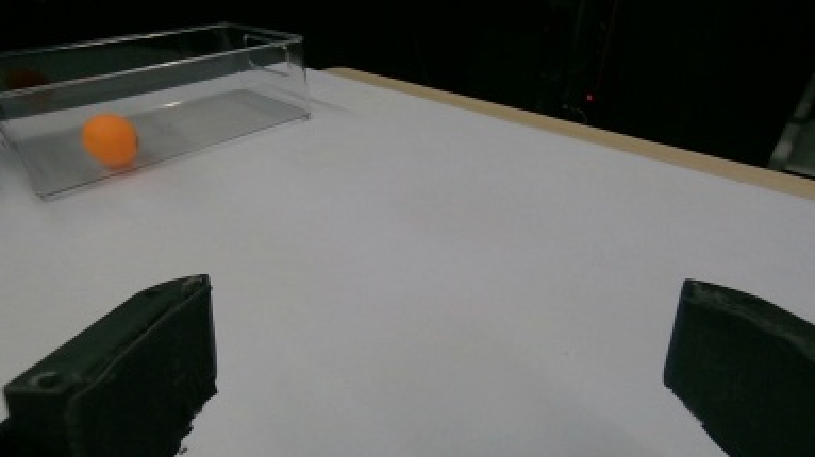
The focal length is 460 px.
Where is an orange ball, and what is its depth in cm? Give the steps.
Pixel: (109, 132)
Opposite edges: (90, 119), (131, 160)
Apparent span = √((131 - 90)² + (160 - 119)²) = 58 px
Real span ≈ 4.2 cm
Depth = focal length × real span / apparent span = 460 × 4.2 / 58 = 33.3 cm
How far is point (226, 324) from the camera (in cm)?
23.2
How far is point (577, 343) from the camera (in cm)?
21.3
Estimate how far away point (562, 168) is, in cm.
36.7
